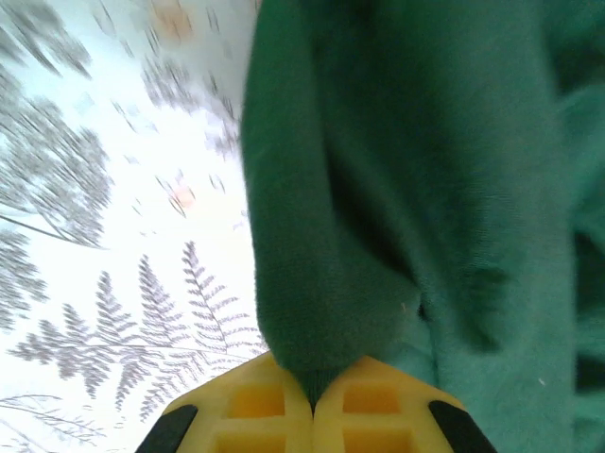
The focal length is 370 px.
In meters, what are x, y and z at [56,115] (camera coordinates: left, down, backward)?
(0.094, -0.042, -0.138)

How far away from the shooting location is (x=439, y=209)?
6.32 inches

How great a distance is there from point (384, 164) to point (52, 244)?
0.462 feet

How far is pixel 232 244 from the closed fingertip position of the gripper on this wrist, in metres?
0.080

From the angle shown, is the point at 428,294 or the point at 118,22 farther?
the point at 428,294

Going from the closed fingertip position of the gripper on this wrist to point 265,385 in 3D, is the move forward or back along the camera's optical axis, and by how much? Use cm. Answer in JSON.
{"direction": "back", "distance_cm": 2.3}

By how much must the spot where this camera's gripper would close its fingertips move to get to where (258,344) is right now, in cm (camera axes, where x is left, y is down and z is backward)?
(2.4, 2.2, -8.1)

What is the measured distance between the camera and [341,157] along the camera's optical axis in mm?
153

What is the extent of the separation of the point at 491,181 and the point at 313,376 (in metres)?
0.123

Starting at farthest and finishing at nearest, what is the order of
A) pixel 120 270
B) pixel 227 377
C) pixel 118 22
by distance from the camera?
pixel 120 270
pixel 118 22
pixel 227 377

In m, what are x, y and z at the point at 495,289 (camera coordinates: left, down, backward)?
(-0.086, 0.028, -0.166)

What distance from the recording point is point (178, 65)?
141 millimetres

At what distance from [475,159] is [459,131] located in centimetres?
1.4

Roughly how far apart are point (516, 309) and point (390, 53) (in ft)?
0.418

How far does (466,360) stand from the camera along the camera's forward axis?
0.172 meters

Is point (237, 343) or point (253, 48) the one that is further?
point (237, 343)

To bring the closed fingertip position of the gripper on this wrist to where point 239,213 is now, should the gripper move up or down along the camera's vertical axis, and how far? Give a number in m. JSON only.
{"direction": "up", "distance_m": 0.040}

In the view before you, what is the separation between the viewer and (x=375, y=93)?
154 mm

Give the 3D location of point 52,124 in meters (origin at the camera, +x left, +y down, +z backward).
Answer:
(0.096, -0.039, -0.138)

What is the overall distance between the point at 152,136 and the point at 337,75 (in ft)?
0.259

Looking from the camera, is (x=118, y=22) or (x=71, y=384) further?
(x=71, y=384)

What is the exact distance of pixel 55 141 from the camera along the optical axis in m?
0.140

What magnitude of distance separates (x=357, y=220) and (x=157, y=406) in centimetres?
12.9

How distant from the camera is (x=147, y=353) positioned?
16.6cm

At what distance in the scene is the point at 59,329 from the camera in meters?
0.157

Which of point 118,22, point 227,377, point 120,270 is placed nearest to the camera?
point 227,377

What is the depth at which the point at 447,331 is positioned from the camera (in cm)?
16.8
